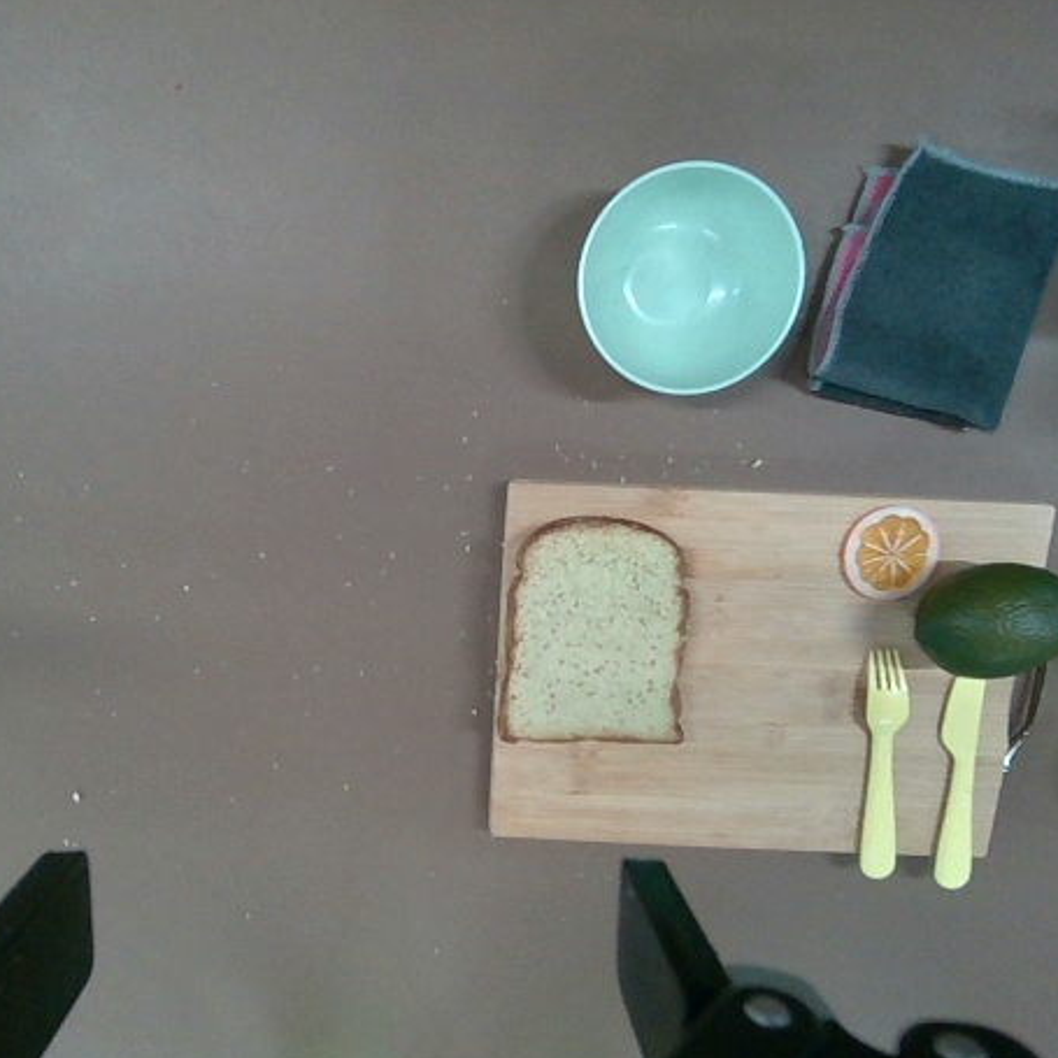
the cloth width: 11.5 centimetres
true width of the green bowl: 11.7 centimetres
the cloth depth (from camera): 49.9 centimetres
